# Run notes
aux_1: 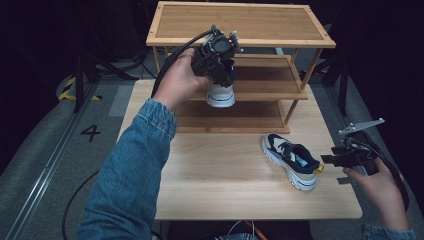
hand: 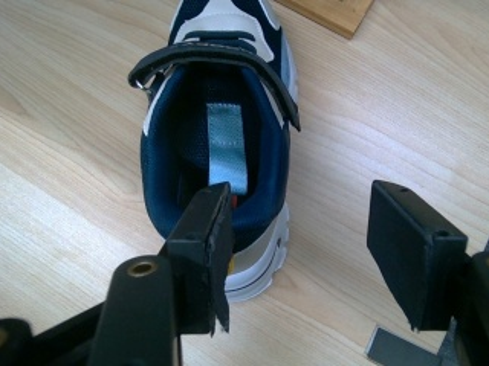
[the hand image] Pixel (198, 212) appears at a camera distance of 87 mm.
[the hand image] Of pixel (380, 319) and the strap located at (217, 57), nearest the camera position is the strap located at (217, 57).
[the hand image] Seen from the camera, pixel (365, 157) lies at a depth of 239 mm.
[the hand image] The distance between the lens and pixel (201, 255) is 73 mm.
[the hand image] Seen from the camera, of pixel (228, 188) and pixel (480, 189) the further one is pixel (480, 189).
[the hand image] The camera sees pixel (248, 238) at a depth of 149 mm.
